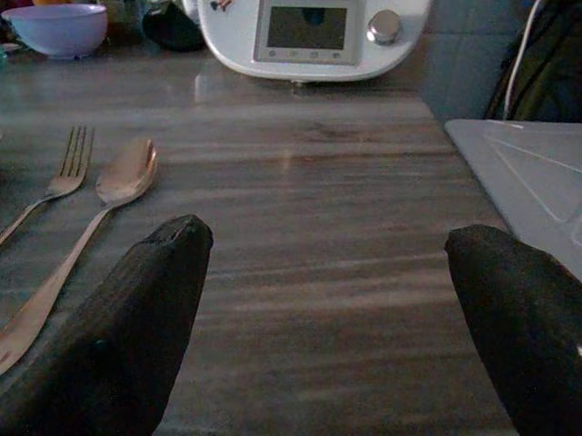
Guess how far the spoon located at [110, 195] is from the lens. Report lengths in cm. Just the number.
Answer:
22.6
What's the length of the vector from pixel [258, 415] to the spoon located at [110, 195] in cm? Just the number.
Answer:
16.3
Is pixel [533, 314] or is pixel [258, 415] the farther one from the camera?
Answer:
pixel [258, 415]
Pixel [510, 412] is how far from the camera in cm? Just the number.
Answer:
7.3
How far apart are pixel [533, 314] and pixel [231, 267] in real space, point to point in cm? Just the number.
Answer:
13.6
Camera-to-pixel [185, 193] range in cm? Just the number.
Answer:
23.4
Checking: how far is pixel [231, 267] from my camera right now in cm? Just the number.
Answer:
18.0
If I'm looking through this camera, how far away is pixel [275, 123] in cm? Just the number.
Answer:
32.7
